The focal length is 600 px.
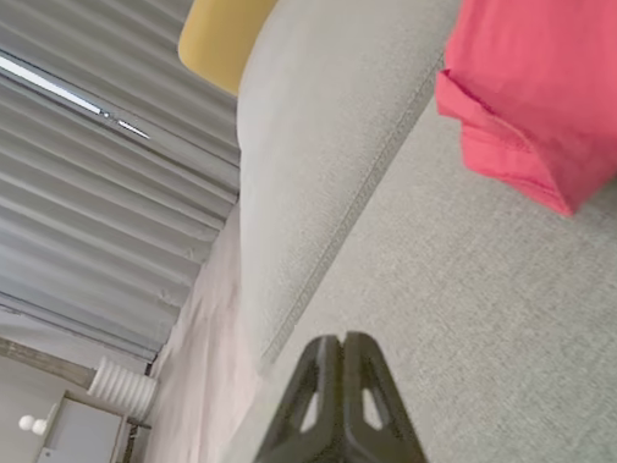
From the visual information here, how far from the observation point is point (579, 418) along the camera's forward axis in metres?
0.165

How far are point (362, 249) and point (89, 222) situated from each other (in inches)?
147.47

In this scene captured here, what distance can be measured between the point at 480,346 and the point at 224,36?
2660mm

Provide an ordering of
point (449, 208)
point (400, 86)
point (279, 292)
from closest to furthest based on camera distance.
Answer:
point (449, 208) < point (400, 86) < point (279, 292)

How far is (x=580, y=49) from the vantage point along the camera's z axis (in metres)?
0.193

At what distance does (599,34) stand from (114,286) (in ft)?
13.411

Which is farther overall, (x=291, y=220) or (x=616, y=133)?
(x=291, y=220)

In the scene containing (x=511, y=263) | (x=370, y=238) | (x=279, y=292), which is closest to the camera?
(x=511, y=263)

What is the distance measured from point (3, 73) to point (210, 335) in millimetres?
1972

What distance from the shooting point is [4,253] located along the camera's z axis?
12.686 feet

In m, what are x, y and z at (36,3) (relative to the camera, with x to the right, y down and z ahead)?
(-1.444, -1.205, 3.403)

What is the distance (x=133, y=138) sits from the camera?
3704mm

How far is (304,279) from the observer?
0.629 meters

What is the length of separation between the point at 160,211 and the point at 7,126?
966mm

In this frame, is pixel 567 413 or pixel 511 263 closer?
pixel 567 413

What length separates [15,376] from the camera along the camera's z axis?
3460 millimetres

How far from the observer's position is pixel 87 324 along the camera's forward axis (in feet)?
13.404

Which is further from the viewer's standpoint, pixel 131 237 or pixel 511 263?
pixel 131 237

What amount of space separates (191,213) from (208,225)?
0.426 feet

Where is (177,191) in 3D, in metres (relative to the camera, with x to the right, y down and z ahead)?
(-0.808, -0.243, 3.835)

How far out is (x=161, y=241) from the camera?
155.28 inches

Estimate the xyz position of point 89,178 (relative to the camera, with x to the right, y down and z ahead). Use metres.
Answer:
(-1.320, -0.310, 3.764)

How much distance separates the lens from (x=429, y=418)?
22.4 cm
